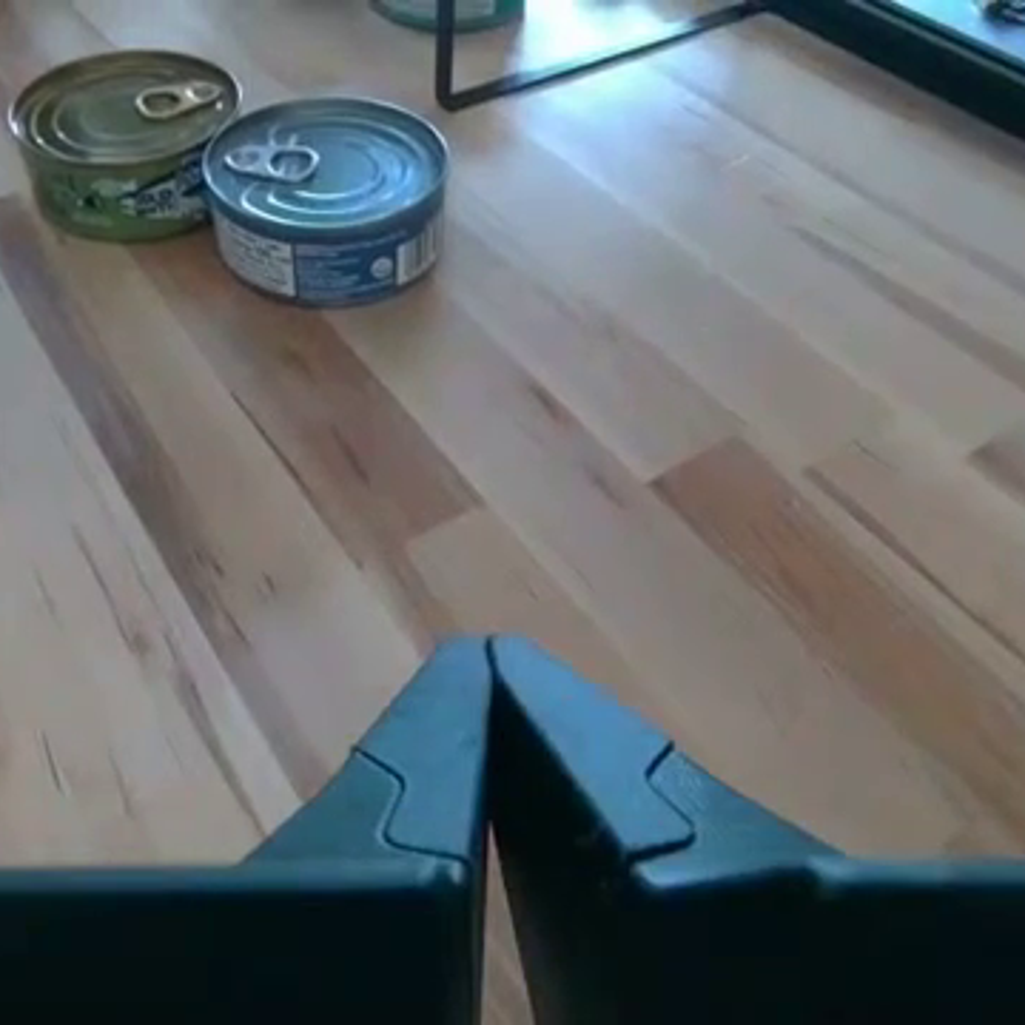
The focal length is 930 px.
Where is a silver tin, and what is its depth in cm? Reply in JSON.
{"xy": [328, 195], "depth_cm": 31.6}
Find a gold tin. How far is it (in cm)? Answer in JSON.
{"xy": [132, 143], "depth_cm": 33.3}
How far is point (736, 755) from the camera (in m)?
0.222
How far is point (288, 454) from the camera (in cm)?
28.1
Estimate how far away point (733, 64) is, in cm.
44.5
